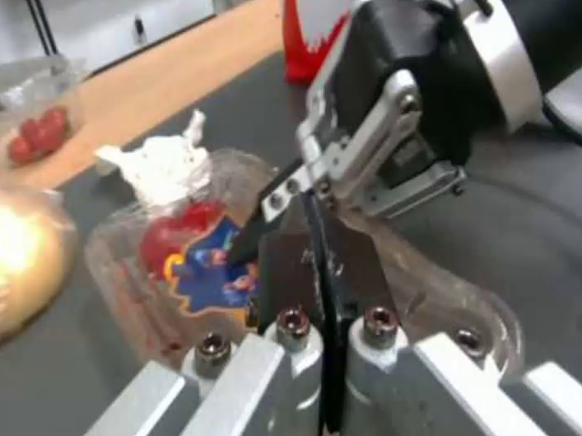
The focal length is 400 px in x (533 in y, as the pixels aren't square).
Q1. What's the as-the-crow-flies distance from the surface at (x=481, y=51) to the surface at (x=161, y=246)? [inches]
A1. 7.0 in

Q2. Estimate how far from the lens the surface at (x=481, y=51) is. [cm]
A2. 14.8 cm

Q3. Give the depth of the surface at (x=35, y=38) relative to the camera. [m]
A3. 2.415 m

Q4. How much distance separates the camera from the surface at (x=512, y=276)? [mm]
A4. 209 mm

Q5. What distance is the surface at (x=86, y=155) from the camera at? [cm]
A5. 40.4 cm

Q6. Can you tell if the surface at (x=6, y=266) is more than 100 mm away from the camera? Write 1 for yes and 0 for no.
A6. 1

